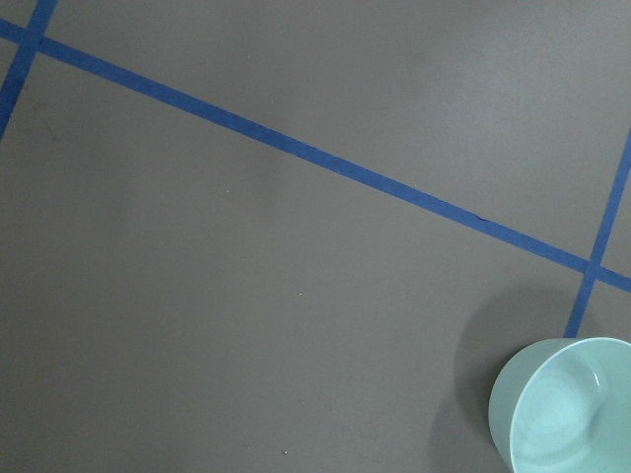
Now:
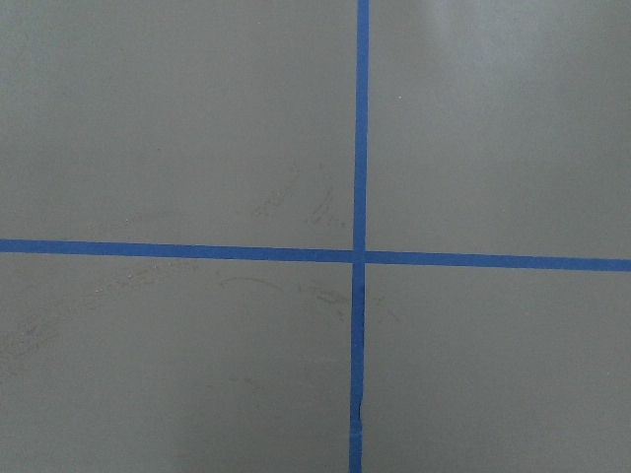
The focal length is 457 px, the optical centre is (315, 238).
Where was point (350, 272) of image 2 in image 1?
[12, 55]
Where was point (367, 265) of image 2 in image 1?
[38, 55]
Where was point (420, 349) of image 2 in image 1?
[70, 184]
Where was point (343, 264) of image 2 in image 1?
[6, 41]
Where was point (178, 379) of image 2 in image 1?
out of view
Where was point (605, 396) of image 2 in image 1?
[285, 319]
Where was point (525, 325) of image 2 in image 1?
[220, 204]
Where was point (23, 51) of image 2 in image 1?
out of view
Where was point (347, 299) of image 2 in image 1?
out of view
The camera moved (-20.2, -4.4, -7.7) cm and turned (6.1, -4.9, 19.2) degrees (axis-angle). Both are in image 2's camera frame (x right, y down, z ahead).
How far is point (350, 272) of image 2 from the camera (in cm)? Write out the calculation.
Match in image 1: (12, 55)
Lens distortion: small
With the camera's turn undone = (12, 55) rotated by (-6.1, 4.9, -19.2) degrees = (40, 210)
Shift in x = 40 - 350 = -310 px
Pixels from centre = 40 - 315 = -275 px
Depth = (focal length · move right - pixels from centre · move ahead) / shift = (457 · (-20.2) - (-275) · (-7.7)) / (-310) = (-9231.4 - 2117.5) / (-310) = -11348.9 / (-310) = 36.6 cm
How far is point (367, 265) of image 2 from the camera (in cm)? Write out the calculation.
Match in image 1: (38, 55)
Lens distortion: small
With the camera's turn undone = (38, 55) rotated by (-6.1, 4.9, -19.2) degrees = (61, 202)
Shift in x = 61 - 367 = -306 px
Pixels from centre = 61 - 315 = -254 px
Depth = (focal length · move right - pixels from centre · move ahead) / shift = (457 · (-20.2) - (-254) · (-7.7)) / (-306) = (-9231.4 - 1955.8) / (-306) = -11187.2 / (-306) = 36.6 cm
